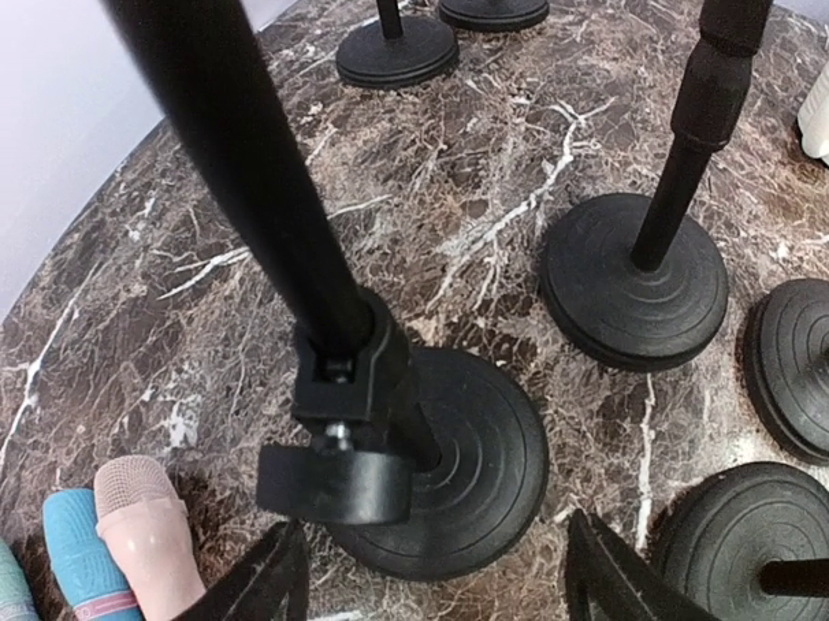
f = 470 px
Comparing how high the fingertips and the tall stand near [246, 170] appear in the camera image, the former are lower.
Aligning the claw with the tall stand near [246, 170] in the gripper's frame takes 2.1 centimetres to the left and 8.0 centimetres up.
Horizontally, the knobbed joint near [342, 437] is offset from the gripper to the left.
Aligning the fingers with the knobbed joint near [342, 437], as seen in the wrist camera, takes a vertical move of 3.3 centimetres up.
